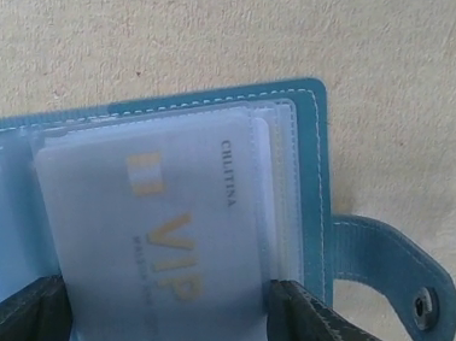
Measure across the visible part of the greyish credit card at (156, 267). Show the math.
Actual size: about 5.2 cm
Edge pixels: (66, 284), (260, 248)
Apparent size = sqrt((260 - 66)^2 + (284 - 248)^2) = 197 px
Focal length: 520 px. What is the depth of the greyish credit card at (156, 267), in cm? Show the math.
Distance = focal length * actual size / apparent size = 520 * 5.2 / 197 = 13.7 cm
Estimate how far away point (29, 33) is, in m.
0.13
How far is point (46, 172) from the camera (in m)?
0.13
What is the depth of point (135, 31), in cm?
13.4
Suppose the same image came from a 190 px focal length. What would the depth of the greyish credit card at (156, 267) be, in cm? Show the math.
Distance = focal length * actual size / apparent size = 190 * 5.2 / 197 = 5.0 cm
